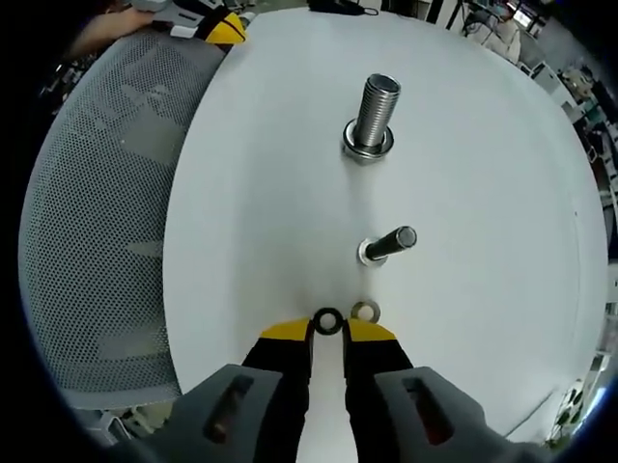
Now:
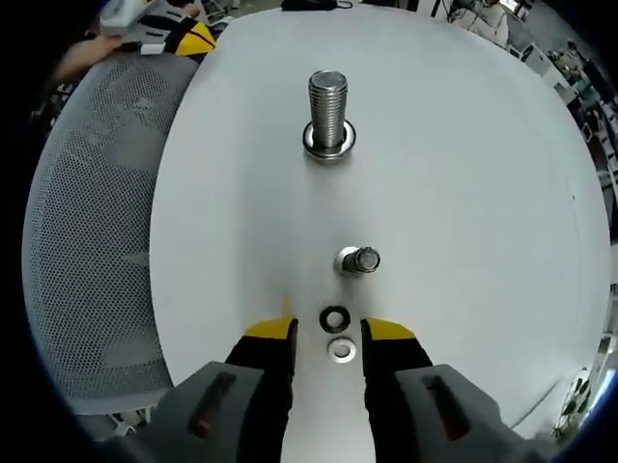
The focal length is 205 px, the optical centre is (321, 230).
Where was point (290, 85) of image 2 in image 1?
[322, 85]
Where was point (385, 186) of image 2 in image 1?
[416, 189]
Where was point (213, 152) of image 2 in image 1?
[244, 142]
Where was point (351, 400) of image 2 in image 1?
hidden
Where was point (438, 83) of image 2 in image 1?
[459, 97]
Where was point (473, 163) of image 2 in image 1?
[490, 174]
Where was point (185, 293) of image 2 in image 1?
[204, 286]
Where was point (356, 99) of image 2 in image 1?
hidden
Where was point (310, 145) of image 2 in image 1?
[351, 142]
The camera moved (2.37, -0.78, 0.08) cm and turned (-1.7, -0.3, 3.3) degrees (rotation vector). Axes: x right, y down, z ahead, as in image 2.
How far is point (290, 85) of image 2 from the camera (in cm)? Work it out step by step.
Same point in image 1: (322, 85)
Lens distortion: too large to triangulate
Estimated depth ≈ 15.9 cm
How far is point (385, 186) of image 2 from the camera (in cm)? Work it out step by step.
Same point in image 1: (416, 189)
Lens distortion: too large to triangulate
Estimated depth ≈ 13.5 cm
